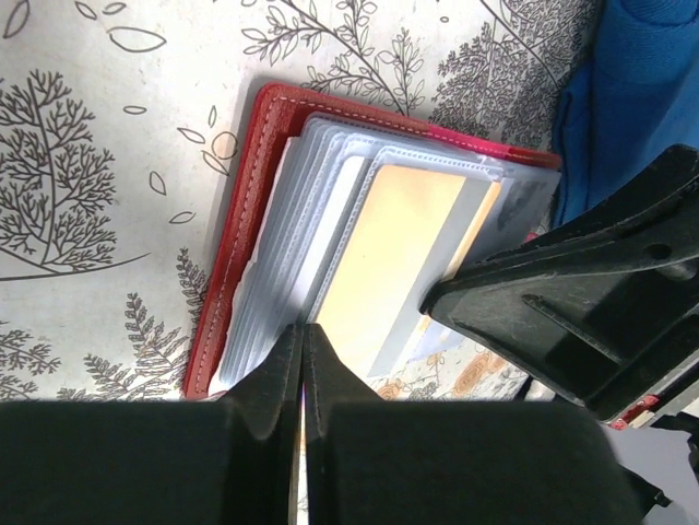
<question>Is the camera closer to the point at x=627, y=189 than to the point at x=185, y=210? (yes/no)</question>
<answer>No</answer>
<question>Depth comparison between the point at x=38, y=382 and the point at x=243, y=291: which is farther?</question>
<answer>Depth comparison of the point at x=38, y=382 and the point at x=243, y=291: the farther is the point at x=243, y=291.</answer>
<question>For this photo, is the point at x=533, y=218 or the point at x=477, y=185 closer to the camera?</question>
<answer>Of the point at x=533, y=218 and the point at x=477, y=185, the shallower in depth is the point at x=477, y=185.</answer>
